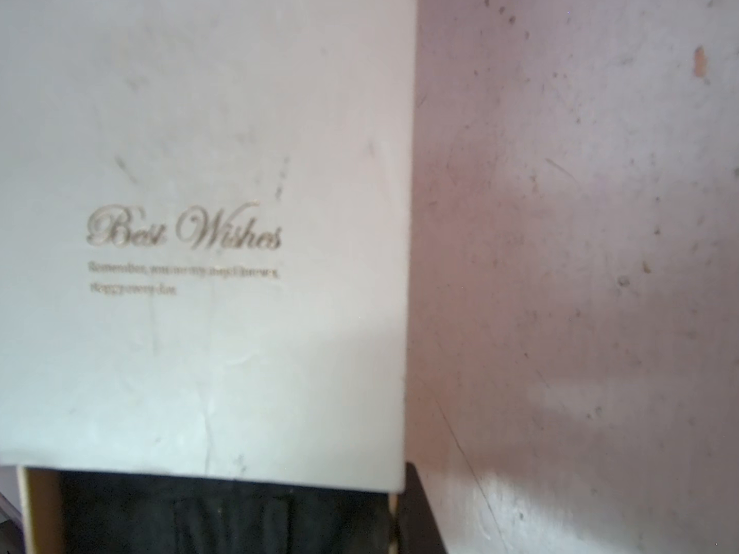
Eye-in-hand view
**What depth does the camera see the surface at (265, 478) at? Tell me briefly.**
The surface at (265, 478) sits 3.3 inches from the camera.

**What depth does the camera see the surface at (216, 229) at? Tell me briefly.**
The surface at (216, 229) sits 3.2 inches from the camera.

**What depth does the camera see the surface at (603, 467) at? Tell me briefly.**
The surface at (603, 467) sits 3.9 inches from the camera.

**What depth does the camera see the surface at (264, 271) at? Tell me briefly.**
The surface at (264, 271) sits 3.1 inches from the camera.

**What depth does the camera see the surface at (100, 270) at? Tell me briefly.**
The surface at (100, 270) sits 3.3 inches from the camera.

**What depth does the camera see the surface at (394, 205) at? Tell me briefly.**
The surface at (394, 205) sits 2.9 inches from the camera.

